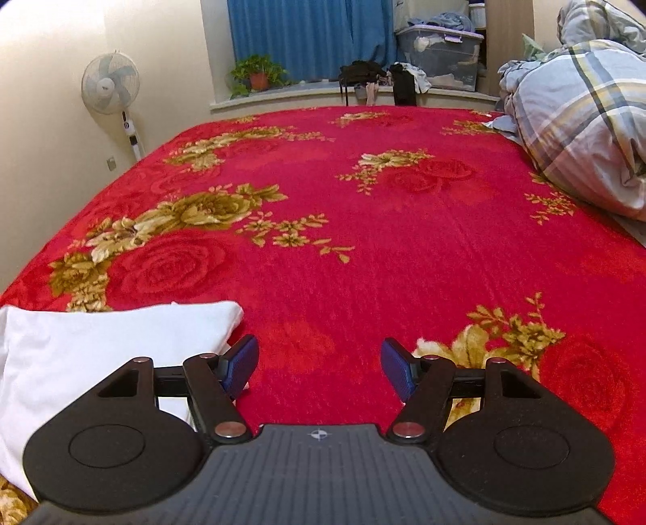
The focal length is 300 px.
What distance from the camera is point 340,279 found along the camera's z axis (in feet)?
1.235

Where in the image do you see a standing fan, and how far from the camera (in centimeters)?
[110, 84], 127.8 centimeters

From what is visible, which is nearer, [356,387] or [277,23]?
[356,387]

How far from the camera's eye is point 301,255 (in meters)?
0.423

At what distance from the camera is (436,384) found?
7.5 centimetres

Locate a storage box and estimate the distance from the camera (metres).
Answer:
[439,53], 1.521 metres

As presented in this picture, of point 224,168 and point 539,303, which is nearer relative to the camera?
point 539,303

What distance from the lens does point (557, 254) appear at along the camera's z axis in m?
0.391

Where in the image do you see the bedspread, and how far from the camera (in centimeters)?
[363,250], 42.1 centimeters

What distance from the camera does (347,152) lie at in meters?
0.778

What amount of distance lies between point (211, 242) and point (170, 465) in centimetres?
45.8

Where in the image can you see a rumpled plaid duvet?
(582, 133)

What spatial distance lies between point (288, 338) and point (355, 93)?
1879 mm

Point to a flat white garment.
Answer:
(101, 343)

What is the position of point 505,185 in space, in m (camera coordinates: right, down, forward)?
(0.442, -0.202, 0.602)

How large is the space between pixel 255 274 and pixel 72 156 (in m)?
1.892

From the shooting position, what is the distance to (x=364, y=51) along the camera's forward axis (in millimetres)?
2005

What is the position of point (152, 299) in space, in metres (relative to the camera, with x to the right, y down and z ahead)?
(-0.231, 0.040, 0.373)

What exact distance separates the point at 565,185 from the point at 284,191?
0.703 metres

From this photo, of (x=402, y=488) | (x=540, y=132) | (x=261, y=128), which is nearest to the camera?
(x=402, y=488)

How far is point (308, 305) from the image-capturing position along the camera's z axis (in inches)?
13.59

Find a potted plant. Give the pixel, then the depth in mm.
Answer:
(258, 74), 1909 mm

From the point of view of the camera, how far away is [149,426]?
0.171 feet
